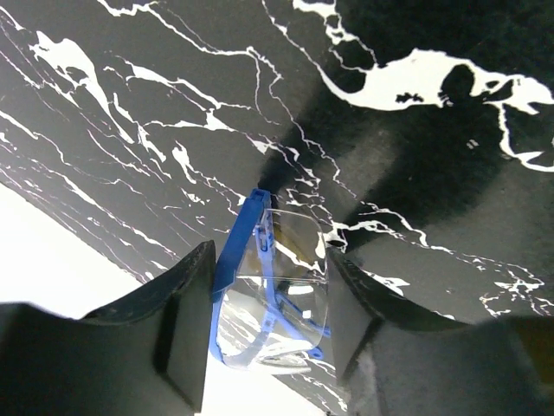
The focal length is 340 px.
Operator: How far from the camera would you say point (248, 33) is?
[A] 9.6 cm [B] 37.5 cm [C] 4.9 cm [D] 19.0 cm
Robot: [A]
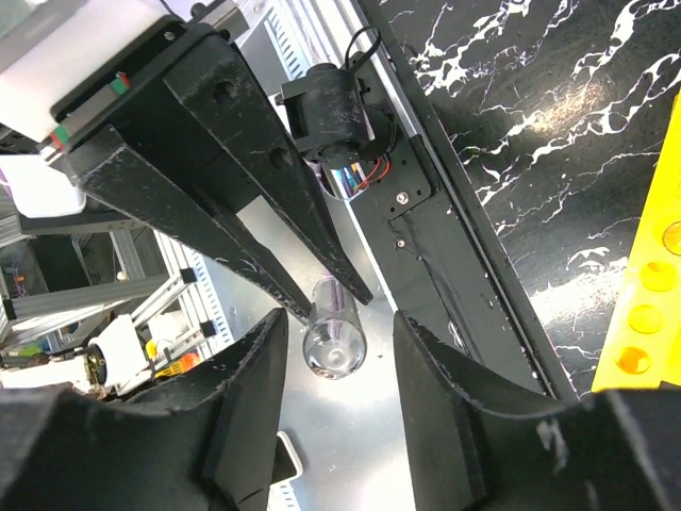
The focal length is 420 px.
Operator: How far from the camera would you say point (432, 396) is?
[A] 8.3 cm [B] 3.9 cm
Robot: [A]
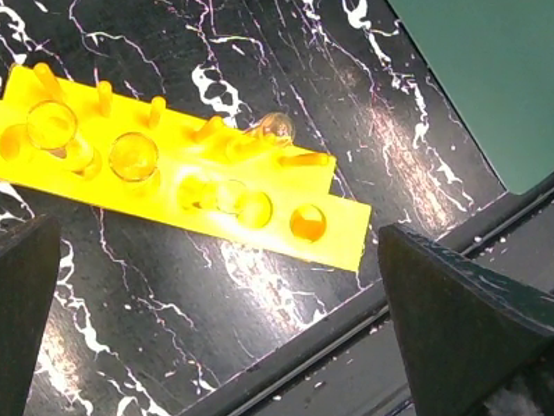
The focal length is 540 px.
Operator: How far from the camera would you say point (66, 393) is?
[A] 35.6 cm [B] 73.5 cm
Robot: [A]
